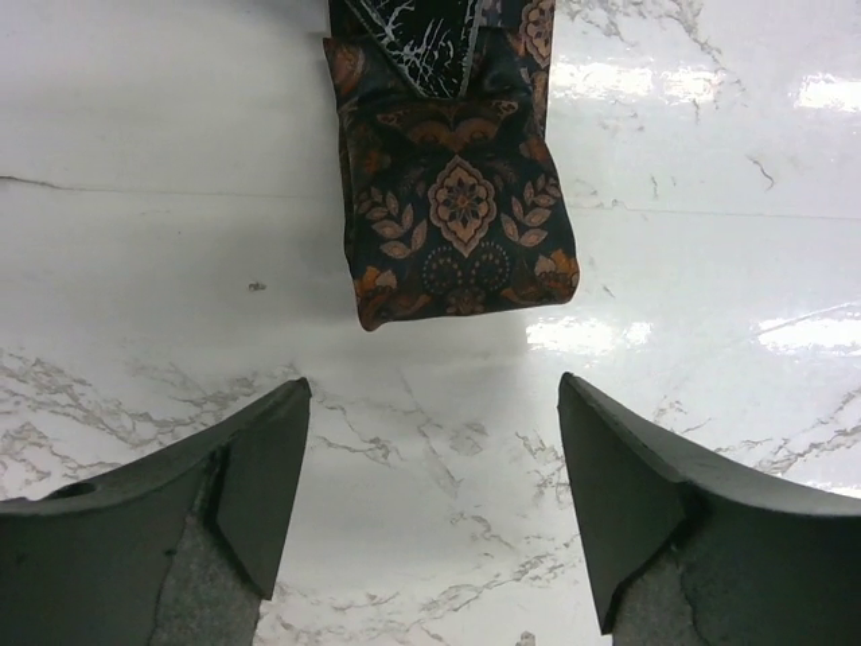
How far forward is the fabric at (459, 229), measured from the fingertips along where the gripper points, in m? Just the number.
0.014

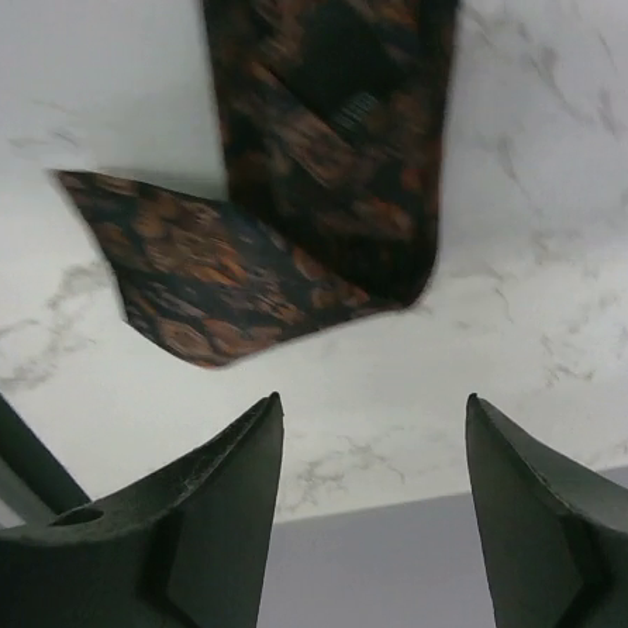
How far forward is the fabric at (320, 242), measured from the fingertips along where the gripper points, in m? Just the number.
0.062

